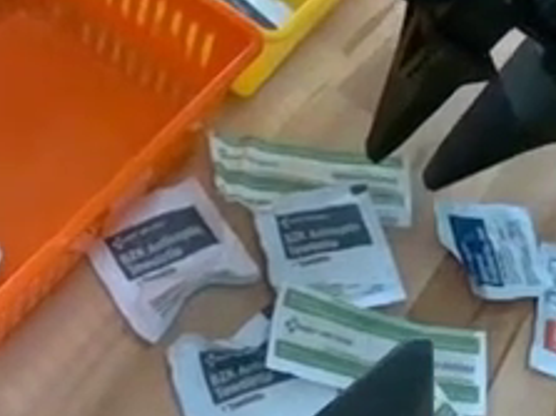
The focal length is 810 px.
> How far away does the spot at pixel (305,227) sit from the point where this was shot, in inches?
The depth is 12.9 inches.
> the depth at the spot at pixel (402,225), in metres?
Maybe 0.339 metres.
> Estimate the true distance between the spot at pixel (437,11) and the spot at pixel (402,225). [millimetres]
Looks like 103 millimetres.
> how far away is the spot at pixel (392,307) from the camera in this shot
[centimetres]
Maybe 31.8 centimetres.
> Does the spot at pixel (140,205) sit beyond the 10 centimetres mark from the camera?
yes
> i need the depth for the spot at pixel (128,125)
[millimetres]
Around 334 millimetres.
